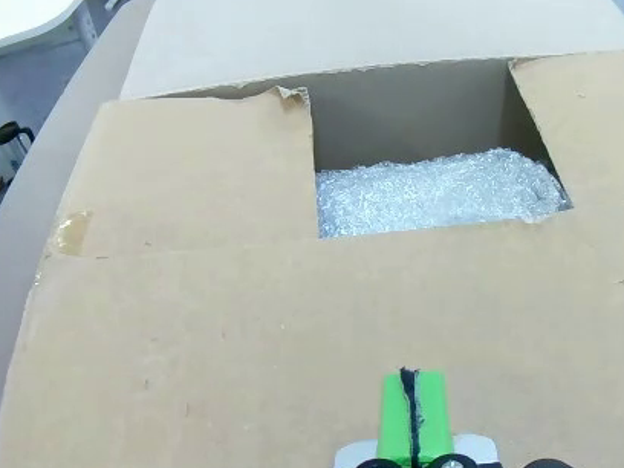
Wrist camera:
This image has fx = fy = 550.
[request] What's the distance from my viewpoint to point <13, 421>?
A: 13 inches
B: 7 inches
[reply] B: 7 inches
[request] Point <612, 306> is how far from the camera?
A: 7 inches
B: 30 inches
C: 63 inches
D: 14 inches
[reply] A: 7 inches
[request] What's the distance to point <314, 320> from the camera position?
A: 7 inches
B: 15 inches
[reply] A: 7 inches
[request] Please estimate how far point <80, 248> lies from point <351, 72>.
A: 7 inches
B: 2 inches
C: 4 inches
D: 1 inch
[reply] A: 7 inches
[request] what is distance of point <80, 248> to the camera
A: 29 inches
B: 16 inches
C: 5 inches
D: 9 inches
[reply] D: 9 inches
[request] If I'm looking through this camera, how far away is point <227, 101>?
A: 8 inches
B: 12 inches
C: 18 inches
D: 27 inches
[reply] B: 12 inches
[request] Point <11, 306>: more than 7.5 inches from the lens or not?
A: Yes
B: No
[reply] A: Yes
